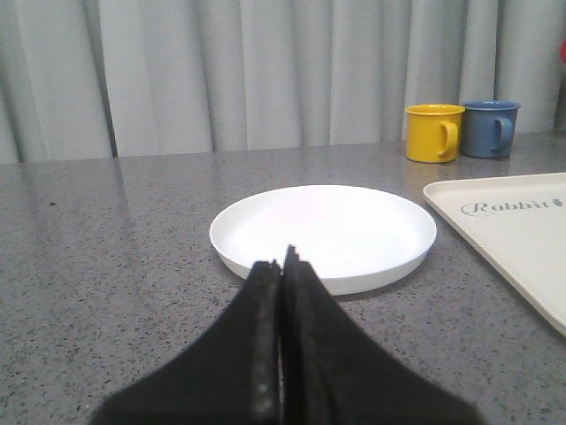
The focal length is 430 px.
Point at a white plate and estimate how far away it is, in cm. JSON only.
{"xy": [363, 236], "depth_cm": 37.8}
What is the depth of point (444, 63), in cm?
68.3
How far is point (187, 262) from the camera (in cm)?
35.2
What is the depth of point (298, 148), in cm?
70.5
